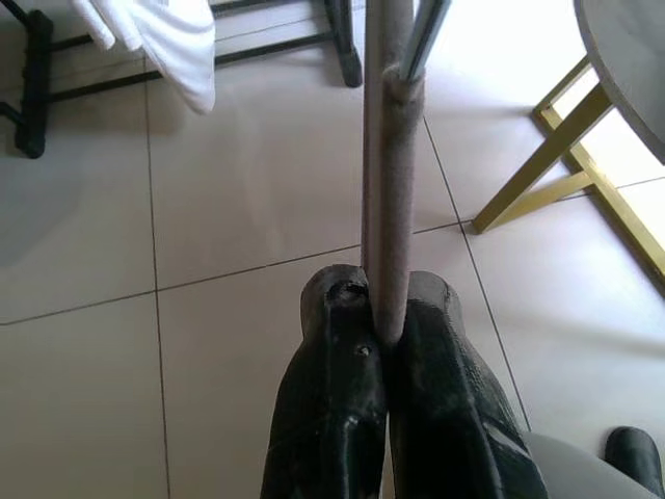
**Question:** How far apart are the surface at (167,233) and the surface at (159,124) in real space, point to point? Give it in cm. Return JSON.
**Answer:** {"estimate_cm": 24.0}

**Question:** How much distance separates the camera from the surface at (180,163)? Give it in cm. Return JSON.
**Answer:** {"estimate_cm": 80.7}

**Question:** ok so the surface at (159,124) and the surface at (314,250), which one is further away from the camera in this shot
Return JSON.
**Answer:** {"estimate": "surface at (159,124)"}

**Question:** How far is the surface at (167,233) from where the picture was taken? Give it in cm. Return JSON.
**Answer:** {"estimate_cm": 76.5}

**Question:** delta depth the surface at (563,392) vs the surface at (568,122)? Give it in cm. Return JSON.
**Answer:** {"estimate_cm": 16.0}

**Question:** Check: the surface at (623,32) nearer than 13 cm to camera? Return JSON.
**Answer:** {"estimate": false}

